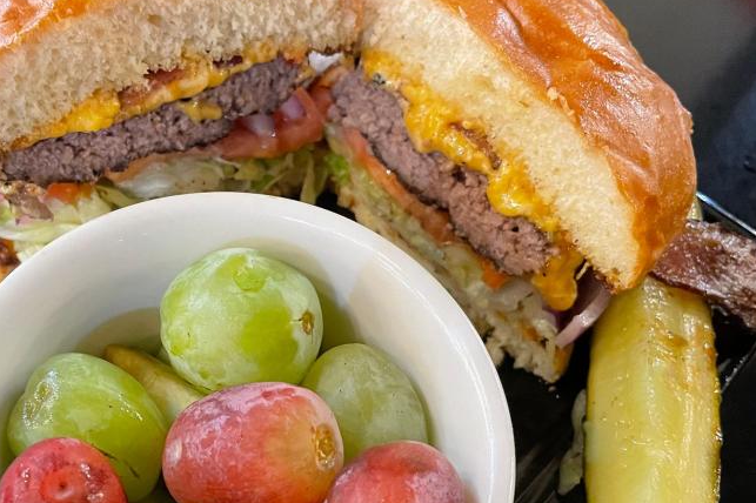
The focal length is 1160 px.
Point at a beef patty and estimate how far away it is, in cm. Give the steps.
Pixel: (149, 131)
Endpoints: (1, 180), (300, 76)
Apparent span = √((300 - 1)² + (180 - 76)²) = 317 px
Real span ≈ 8.3 cm
Depth = focal length × real span / apparent span = 1160 × 8.3 / 317 = 30.4 cm
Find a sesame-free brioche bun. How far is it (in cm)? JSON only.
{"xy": [542, 92], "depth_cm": 26.2}
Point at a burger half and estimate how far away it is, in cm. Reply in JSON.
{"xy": [509, 141], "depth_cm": 28.1}
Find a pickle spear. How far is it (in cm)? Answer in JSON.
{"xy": [651, 428], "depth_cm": 26.0}
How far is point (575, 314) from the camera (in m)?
0.30
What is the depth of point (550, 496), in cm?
27.2
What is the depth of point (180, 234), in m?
0.24
